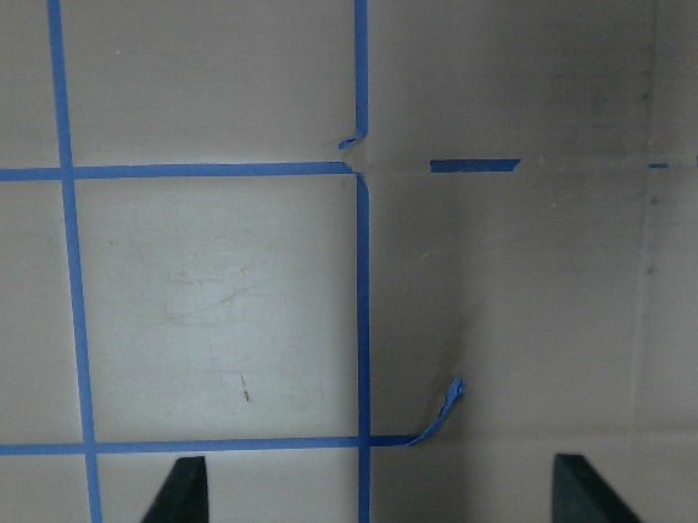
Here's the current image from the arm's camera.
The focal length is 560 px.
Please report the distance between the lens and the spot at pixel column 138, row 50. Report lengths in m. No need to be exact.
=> approximately 0.45 metres
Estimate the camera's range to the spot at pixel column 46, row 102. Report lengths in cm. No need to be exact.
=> approximately 45 centimetres
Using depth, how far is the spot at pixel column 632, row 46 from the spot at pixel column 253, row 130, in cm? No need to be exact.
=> approximately 32 centimetres
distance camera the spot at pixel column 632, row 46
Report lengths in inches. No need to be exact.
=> approximately 18 inches
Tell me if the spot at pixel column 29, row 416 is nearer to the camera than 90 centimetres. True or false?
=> true
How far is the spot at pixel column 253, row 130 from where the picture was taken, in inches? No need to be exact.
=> approximately 18 inches
